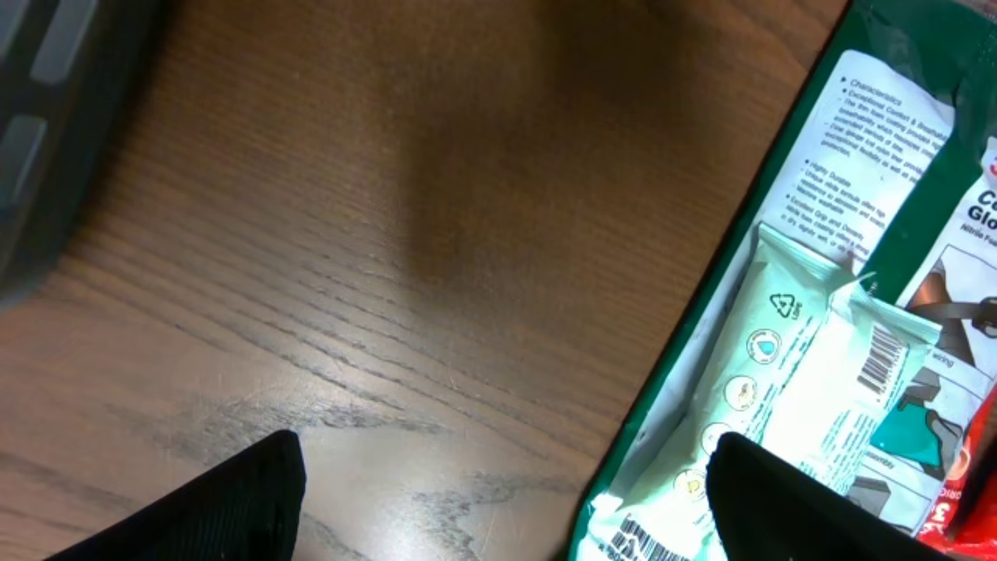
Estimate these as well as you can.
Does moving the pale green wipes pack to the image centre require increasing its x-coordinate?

no

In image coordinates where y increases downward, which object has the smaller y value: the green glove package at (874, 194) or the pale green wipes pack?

the green glove package

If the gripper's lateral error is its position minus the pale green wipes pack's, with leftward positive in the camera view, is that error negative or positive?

positive

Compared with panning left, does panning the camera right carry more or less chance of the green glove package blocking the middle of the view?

more

